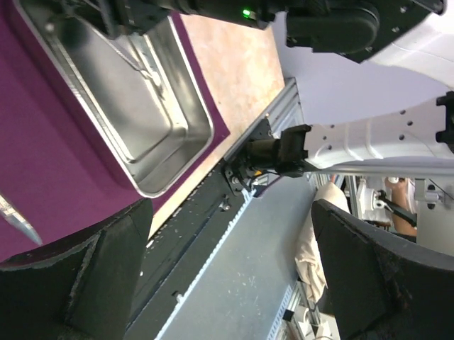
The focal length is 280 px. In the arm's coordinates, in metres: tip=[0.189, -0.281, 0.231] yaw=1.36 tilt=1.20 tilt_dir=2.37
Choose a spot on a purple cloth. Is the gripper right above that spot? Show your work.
Purple cloth: at (62, 177)
Where the gripper would land: (60, 194)
Gap right in the image ~ 0.000 m
Gap up in the image ~ 0.018 m
Image right, in the arm's axes = (cos(yaw), sin(yaw)) = (cos(1.36), sin(1.36)) = (0.209, 0.978)
Image up, in the arm's axes = (-sin(yaw), cos(yaw)) = (-0.978, 0.209)
Move = gap right * image right + gap up * image up = 0.000 * (0.209, 0.978) + 0.018 * (-0.978, 0.209) = (-0.018, 0.004) m
Target = tip + move = (0.189, -0.281) + (-0.018, 0.004) = (0.171, -0.277) m
Distance to move = sqrt((-0.018)**2 + 0.004**2) = 0.018 m
Lined up (within 0.02 m)? 0.018 < 0.02, so yes
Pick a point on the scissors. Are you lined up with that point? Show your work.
Scissors: at (8, 212)
Where the gripper would land: (60, 194)
Gap right in the image ~ -0.043 m
Gap up in the image ~ -0.013 m
Image right, in the arm's axes = (cos(yaw), sin(yaw)) = (cos(1.36), sin(1.36)) = (0.209, 0.978)
Image up, in the arm's axes = (-sin(yaw), cos(yaw)) = (-0.978, 0.209)
Move = gap right * image right + gap up * image up = -0.043 * (0.209, 0.978) + (-0.013) * (-0.978, 0.209) = (0.004, -0.045) m
Target = tip + move = (0.189, -0.281) + (0.004, -0.045) = (0.193, -0.326) m
Distance to move = sqrt(0.004**2 + (-0.045)**2) = 0.045 m
Lined up (within 0.02 m)? 0.045 >= 0.02, so no
